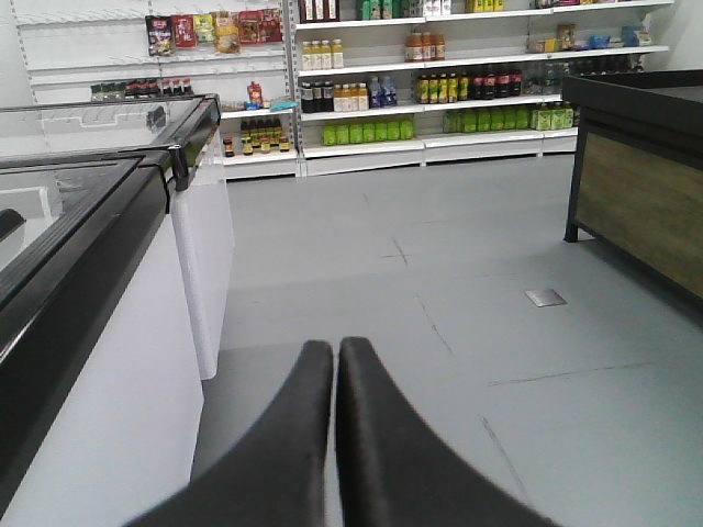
[request] Which is farther from the spot the photo was taken from, the spot at (246, 464) or the white freezer @ (120, 384)?
A. the white freezer @ (120, 384) B. the spot at (246, 464)
[reply] A
[request] Please determine whether the spot at (179, 393) is closer to the camera than the spot at (192, 33).
A. No B. Yes
[reply] B
[request] whether the spot at (180, 360) is farther from the viewer than the spot at (291, 29)
A. Yes B. No
[reply] B
[request] What is the direct line distance between the white freezer @ (120, 384) and the spot at (192, 33)?
A. 1.74 m B. 0.40 m C. 0.84 m D. 3.62 m
[reply] D
[request] Quick check: how far is the spot at (523, 112) from the spot at (291, 29)?
A. 16.65 m B. 3.82 m C. 1.83 m D. 7.97 m
[reply] C
